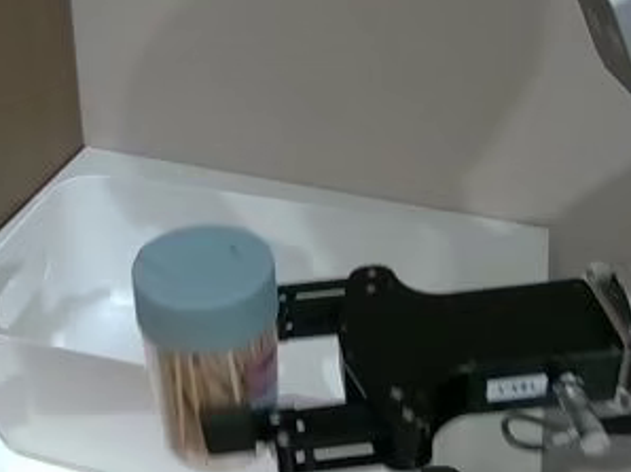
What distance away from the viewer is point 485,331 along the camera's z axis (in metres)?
0.313

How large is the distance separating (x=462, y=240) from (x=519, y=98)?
0.140 meters

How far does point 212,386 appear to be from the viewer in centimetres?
28.7

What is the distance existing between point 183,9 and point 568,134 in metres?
0.376

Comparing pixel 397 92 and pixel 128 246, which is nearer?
pixel 128 246

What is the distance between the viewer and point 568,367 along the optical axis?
30.5cm

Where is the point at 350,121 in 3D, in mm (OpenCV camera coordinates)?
(32, -111, 820)

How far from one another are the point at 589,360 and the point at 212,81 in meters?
0.594

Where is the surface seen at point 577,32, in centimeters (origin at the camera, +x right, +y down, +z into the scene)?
(21.7, -17.1, 72.9)

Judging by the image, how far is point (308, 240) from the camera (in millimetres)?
637

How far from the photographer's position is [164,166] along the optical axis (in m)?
0.883

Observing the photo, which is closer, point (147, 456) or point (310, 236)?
point (147, 456)

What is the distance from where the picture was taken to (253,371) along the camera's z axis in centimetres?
29.4

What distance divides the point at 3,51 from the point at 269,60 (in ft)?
0.817

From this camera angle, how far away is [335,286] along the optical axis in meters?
0.343

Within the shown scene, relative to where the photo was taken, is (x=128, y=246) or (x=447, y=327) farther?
(x=128, y=246)

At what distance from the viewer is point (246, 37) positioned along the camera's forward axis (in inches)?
31.32

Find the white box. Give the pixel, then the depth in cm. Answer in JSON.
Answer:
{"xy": [45, 320], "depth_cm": 62.3}
